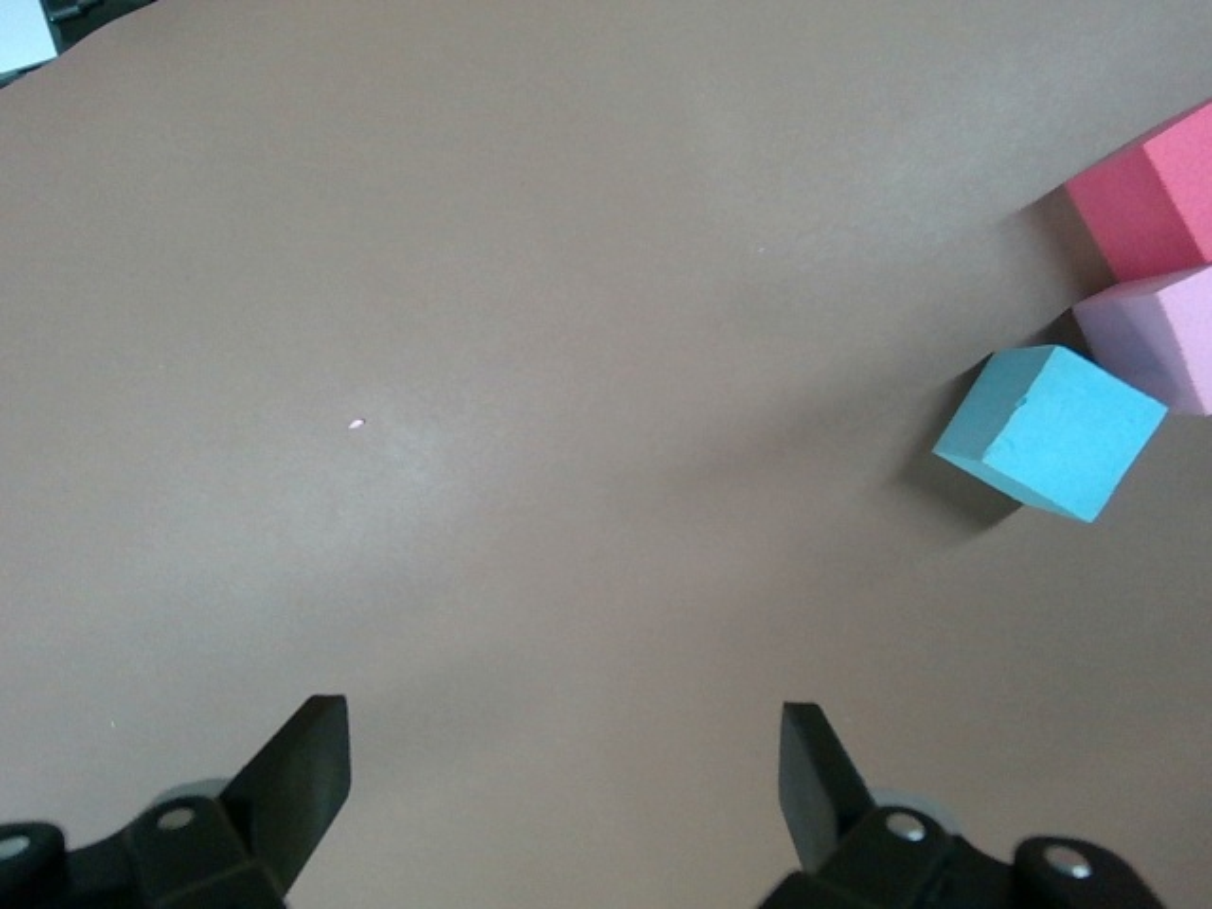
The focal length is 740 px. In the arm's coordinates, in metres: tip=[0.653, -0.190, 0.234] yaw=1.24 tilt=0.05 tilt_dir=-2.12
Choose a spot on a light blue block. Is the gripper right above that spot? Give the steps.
Light blue block: at (1046, 427)
Where the gripper would land: (614, 542)
Gap right in the picture ~ 0.199 m
Gap up in the picture ~ 0.060 m
Picture right, in the arm's axes = (cos(yaw), sin(yaw)) = (cos(1.24), sin(1.24)) = (0.325, 0.946)
Picture up, in the arm's axes = (-sin(yaw), cos(yaw)) = (-0.946, 0.325)
Move = gap right * picture right + gap up * picture up = 0.199 * (0.325, 0.946) + 0.060 * (-0.946, 0.325) = (0.008, 0.208) m
New position = tip + move = (0.653, -0.190) + (0.008, 0.208) = (0.661, 0.018) m
Length of the move = sqrt(0.008**2 + 0.208**2) = 0.208 m
Lined up (within 0.02 m)? 0.208 >= 0.02, so no
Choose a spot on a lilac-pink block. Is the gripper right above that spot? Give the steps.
Lilac-pink block: at (1146, 330)
Where the gripper would land: (614, 542)
Gap right in the picture ~ 0.249 m
Gap up in the picture ~ 0.103 m
Picture right, in the arm's axes = (cos(yaw), sin(yaw)) = (cos(1.24), sin(1.24)) = (0.325, 0.946)
Picture up, in the arm's axes = (-sin(yaw), cos(yaw)) = (-0.946, 0.325)
Move = gap right * picture right + gap up * picture up = 0.249 * (0.325, 0.946) + 0.103 * (-0.946, 0.325) = (-0.017, 0.269) m
New position = tip + move = (0.653, -0.190) + (-0.017, 0.269) = (0.636, 0.079) m
Length of the move = sqrt((-0.017)**2 + 0.269**2) = 0.270 m
Lined up (within 0.02 m)? 0.270 >= 0.02, so no
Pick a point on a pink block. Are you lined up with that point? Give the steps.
Pink block: at (1142, 199)
Where the gripper would land: (614, 542)
Gap right in the picture ~ 0.246 m
Gap up in the picture ~ 0.162 m
Picture right, in the arm's axes = (cos(yaw), sin(yaw)) = (cos(1.24), sin(1.24)) = (0.325, 0.946)
Picture up, in the arm's axes = (-sin(yaw), cos(yaw)) = (-0.946, 0.325)
Move = gap right * picture right + gap up * picture up = 0.246 * (0.325, 0.946) + 0.162 * (-0.946, 0.325) = (-0.073, 0.285) m
New position = tip + move = (0.653, -0.190) + (-0.073, 0.285) = (0.580, 0.095) m
Length of the move = sqrt((-0.073)**2 + 0.285**2) = 0.294 m
Lined up (within 0.02 m)? 0.294 >= 0.02, so no
